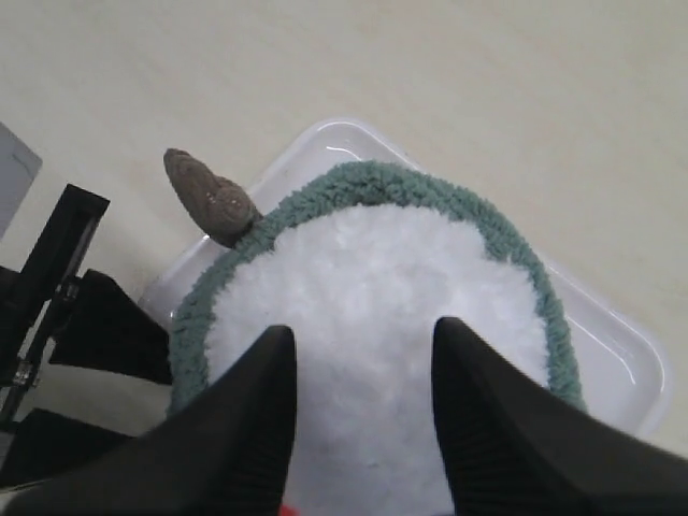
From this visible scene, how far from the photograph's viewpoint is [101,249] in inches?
13.66

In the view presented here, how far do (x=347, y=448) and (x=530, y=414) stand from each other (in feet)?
0.25

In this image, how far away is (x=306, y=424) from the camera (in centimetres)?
14.0

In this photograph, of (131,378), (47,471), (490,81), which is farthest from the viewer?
(490,81)

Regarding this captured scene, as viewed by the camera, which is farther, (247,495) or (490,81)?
(490,81)

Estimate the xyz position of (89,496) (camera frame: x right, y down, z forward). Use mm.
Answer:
(-26, 26, 54)

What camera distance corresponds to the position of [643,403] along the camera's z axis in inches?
12.06

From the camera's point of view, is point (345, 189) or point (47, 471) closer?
point (345, 189)

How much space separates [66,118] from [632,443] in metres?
0.41

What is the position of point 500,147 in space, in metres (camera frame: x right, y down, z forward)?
(0.107, -0.060, 0.362)

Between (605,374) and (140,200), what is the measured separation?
31.1 cm

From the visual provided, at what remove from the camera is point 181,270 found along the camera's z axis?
0.34 metres

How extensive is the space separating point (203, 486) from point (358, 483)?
9.6 centimetres

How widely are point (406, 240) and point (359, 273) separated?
0.02 meters

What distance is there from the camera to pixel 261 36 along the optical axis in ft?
1.31

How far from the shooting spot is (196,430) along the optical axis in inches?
2.86

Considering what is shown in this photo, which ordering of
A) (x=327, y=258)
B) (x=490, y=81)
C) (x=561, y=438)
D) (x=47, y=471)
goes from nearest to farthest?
(x=561, y=438)
(x=327, y=258)
(x=47, y=471)
(x=490, y=81)

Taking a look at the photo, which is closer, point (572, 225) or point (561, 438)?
point (561, 438)

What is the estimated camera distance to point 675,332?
1.046 ft

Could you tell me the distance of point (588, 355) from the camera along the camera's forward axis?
1.034ft

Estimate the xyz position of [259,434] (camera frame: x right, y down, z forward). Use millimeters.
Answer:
(-13, 31, 83)

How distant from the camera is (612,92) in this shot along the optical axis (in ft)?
1.23

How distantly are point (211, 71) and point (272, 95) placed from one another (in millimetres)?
50
